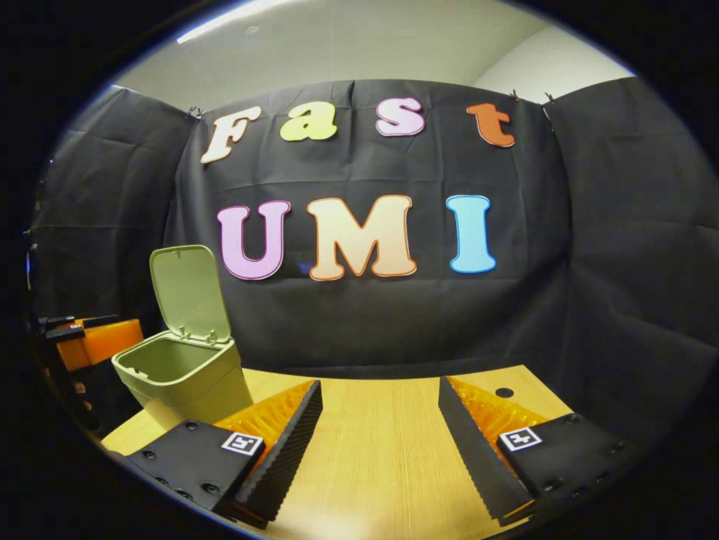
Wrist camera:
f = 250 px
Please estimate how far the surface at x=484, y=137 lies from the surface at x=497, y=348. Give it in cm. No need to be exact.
99cm
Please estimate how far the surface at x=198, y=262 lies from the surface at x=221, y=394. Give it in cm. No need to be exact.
24cm
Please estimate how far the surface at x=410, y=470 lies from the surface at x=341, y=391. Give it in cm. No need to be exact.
34cm
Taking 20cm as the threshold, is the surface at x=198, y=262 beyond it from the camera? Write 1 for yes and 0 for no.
1
